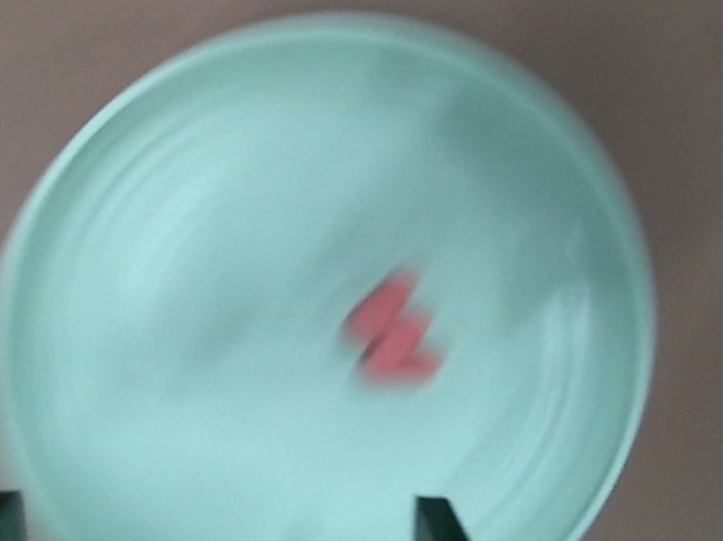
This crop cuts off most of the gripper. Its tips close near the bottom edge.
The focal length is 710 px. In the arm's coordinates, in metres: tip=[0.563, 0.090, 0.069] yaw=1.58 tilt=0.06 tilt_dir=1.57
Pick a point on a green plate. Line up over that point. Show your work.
Green plate: at (218, 476)
Where the gripper would land: (221, 417)
Gap right in the picture ≈ -0.001 m
Gap up in the picture ≈ -0.020 m
Picture right, in the arm's axes = (cos(yaw), sin(yaw)) = (cos(1.58), sin(1.58)) = (-0.009, 1.000)
Picture up, in the arm's axes = (-sin(yaw), cos(yaw)) = (-1.000, -0.009)
Move = gap right * picture right + gap up * picture up = -0.001 * (-0.009, 1.000) + (-0.020) * (-1.000, -0.009) = (0.020, -0.001) m
New position = tip + move = (0.563, 0.090) + (0.020, -0.001) = (0.583, 0.089) m
Distance to move = sqrt(0.020^2 + (-0.001)^2) = 0.02002 m
Already lined up (within 0.02 m)? 0.02002 >= 0.02, so no
